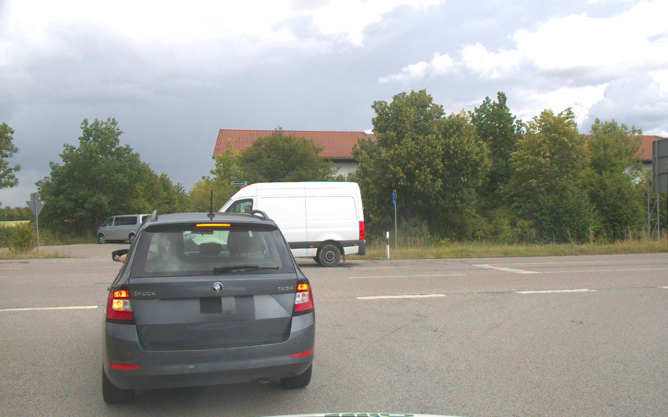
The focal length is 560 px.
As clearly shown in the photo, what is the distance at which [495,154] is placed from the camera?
3849 cm

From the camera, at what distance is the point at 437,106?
105 ft

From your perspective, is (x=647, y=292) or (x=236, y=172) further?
(x=236, y=172)

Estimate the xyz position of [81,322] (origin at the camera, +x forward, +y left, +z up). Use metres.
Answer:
(7.88, 3.61, -1.57)

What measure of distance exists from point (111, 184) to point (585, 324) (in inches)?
1574

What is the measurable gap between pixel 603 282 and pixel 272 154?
26.9m

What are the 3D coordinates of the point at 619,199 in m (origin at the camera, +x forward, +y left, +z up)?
(31.35, -15.63, 0.31)

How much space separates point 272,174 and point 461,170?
12.7 meters

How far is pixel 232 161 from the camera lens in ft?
133

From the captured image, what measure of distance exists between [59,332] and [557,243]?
22195 millimetres

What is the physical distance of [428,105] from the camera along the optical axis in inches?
1246

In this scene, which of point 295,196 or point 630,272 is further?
point 295,196

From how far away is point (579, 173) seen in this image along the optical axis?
1362 inches

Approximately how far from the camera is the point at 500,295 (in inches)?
398

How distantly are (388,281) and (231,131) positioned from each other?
156 ft

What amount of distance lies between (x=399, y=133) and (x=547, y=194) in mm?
9132

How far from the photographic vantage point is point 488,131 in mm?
38237

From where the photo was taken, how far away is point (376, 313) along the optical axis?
835 cm

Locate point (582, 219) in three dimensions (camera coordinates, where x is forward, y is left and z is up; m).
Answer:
(30.11, -13.02, -0.71)

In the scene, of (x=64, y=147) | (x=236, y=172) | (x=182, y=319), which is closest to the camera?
(x=182, y=319)

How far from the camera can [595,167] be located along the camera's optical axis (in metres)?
36.5

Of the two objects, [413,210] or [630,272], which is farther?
[413,210]

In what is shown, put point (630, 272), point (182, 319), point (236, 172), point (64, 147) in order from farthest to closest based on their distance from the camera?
point (64, 147), point (236, 172), point (630, 272), point (182, 319)
